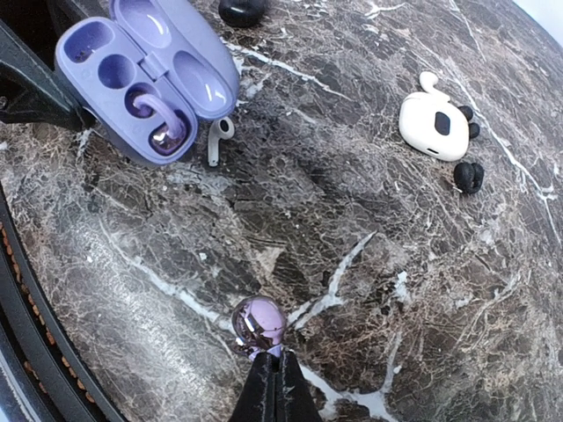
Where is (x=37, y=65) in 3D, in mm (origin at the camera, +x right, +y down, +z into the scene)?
(-86, -53, 77)

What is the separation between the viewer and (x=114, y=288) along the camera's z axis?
0.499ft

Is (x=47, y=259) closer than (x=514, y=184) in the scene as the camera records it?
Yes

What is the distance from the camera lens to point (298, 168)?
0.592 ft

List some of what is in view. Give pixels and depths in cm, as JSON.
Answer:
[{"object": "white case", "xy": [433, 124], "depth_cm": 17.0}, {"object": "purple earbud", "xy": [258, 323], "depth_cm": 9.1}]

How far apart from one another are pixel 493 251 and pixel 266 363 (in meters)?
0.178

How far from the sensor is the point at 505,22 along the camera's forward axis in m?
0.273

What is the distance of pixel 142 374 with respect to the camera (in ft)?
0.453

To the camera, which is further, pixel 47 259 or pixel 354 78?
pixel 354 78

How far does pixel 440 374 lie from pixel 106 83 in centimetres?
21.9

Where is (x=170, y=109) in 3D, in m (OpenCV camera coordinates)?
(-0.035, -0.035, 0.094)

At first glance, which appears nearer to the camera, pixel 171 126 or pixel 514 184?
pixel 171 126

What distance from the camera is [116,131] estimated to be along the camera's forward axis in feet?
0.290

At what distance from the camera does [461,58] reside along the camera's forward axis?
0.229 meters

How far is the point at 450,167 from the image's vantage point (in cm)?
18.7

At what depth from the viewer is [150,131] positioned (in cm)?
9.4

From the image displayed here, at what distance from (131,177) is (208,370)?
0.403ft

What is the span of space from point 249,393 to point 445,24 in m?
0.364
